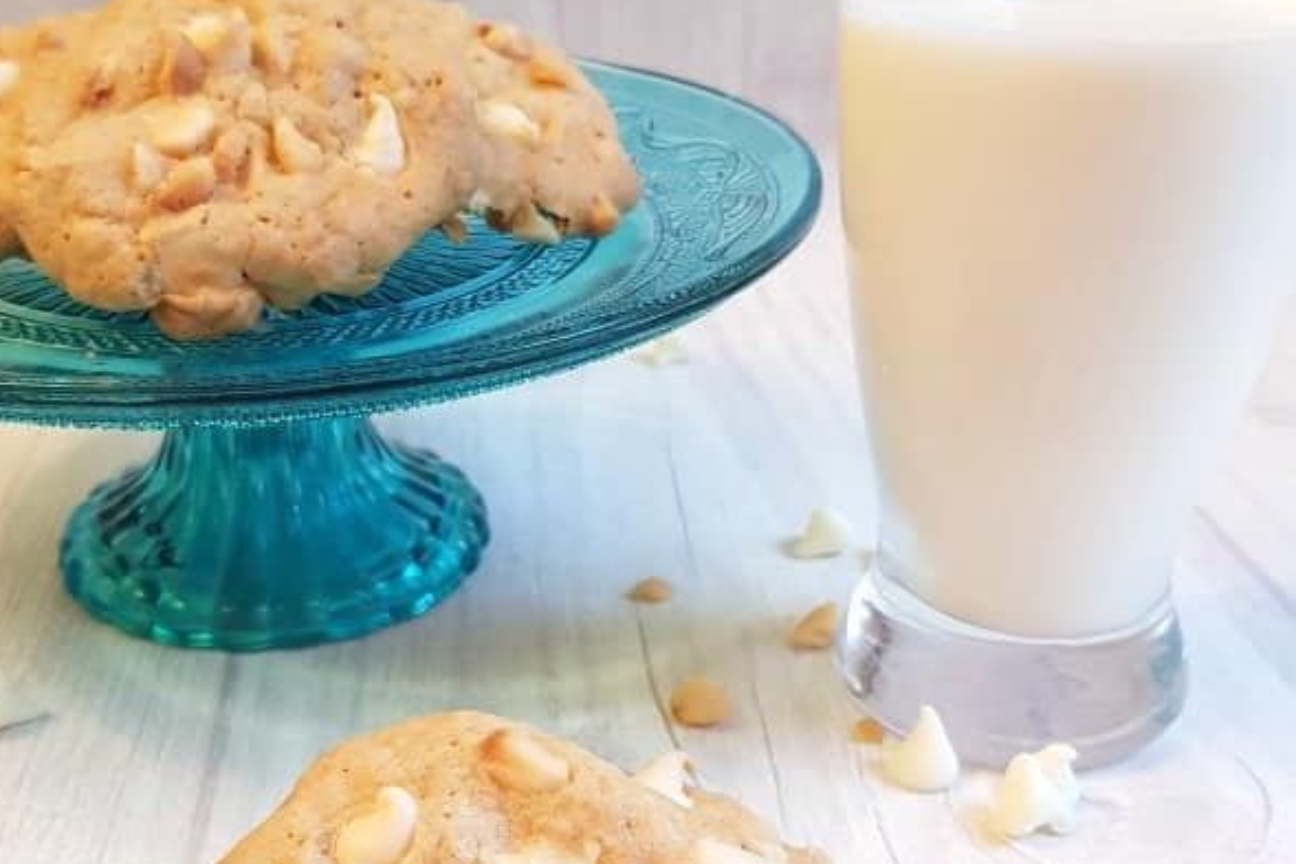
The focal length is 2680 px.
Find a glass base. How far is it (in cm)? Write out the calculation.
Location: (271, 537)
Edges: (60, 555), (487, 515)
Size in the image = √((487 − 60)² + (555 − 515)²) = 429 px
Real size ≈ 7.0 cm
Depth = focal length × real size / size in the image = 2680 × 7.0 / 429 = 43.7 cm
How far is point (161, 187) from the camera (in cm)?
36.8
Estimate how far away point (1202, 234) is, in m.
0.358
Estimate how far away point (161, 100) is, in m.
0.380
